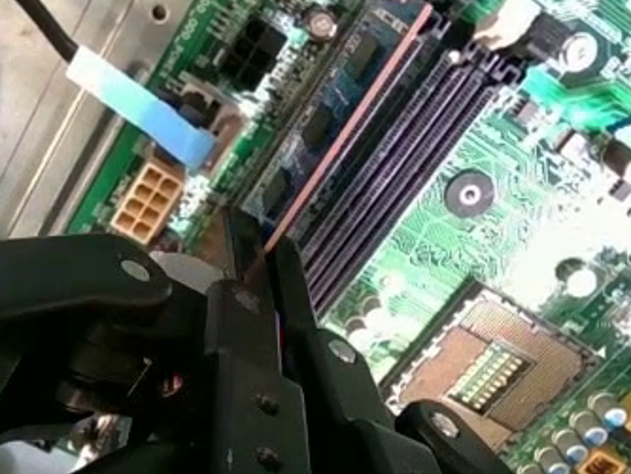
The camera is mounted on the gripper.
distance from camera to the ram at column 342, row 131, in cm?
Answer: approx. 17.2 cm
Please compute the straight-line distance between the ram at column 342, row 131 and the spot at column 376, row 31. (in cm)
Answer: approx. 2.2 cm
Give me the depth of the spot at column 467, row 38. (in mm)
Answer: approx. 170 mm
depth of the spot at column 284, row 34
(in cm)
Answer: approx. 16.2 cm
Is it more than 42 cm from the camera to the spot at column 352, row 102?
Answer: no
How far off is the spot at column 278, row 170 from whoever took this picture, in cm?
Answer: approx. 17.7 cm
